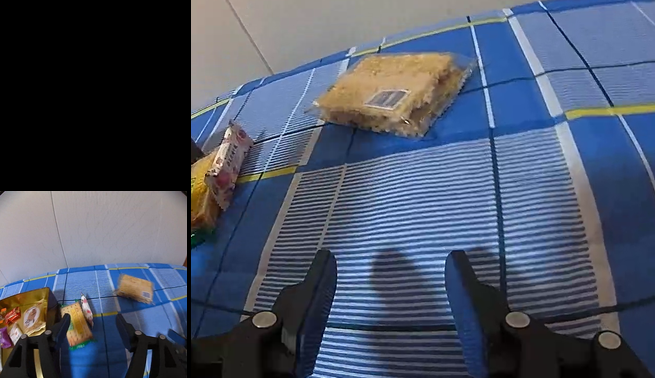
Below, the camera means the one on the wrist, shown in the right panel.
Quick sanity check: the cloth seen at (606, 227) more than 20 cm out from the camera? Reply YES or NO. NO
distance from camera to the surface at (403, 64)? 22.3 cm
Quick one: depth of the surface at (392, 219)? 16.1 cm
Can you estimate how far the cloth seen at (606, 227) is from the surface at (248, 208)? 22.1 cm
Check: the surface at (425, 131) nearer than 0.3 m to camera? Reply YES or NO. YES
